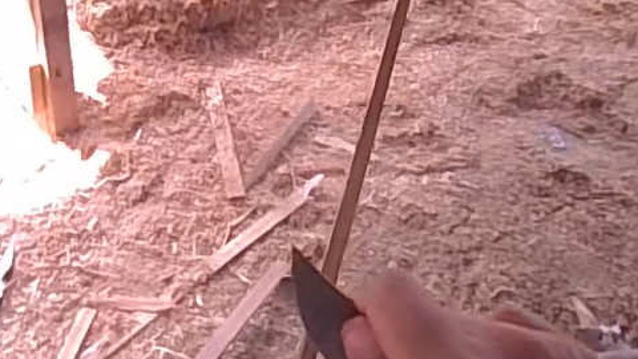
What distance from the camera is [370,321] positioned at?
0.865 ft

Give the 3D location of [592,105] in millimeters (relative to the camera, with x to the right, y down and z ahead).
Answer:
(493, -136, 1411)

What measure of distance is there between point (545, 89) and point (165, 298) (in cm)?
83.7

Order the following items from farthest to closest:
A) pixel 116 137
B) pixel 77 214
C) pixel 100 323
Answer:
pixel 116 137 → pixel 77 214 → pixel 100 323

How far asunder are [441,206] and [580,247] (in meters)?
0.201

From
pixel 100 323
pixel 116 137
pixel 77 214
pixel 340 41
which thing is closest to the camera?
pixel 100 323

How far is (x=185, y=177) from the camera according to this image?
1136mm

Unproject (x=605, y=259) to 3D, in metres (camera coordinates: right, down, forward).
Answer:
(0.406, 0.113, 1.123)

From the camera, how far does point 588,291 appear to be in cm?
107.1

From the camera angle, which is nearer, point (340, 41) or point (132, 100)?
point (132, 100)

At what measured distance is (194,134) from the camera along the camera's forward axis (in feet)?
3.946

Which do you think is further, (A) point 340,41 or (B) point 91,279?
(A) point 340,41

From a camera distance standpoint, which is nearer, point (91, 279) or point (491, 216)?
point (91, 279)

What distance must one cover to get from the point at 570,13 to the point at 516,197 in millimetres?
639

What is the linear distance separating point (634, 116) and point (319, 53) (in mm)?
581

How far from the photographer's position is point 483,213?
45.65 inches

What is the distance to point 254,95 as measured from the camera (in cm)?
130.4

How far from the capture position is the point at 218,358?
3.006 feet

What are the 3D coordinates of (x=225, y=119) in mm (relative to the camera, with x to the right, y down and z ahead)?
(-158, -102, 1239)

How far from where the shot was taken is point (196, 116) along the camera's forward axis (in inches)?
48.35

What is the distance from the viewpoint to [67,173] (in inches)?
44.14

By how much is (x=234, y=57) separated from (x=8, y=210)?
0.522 metres

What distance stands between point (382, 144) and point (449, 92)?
215mm
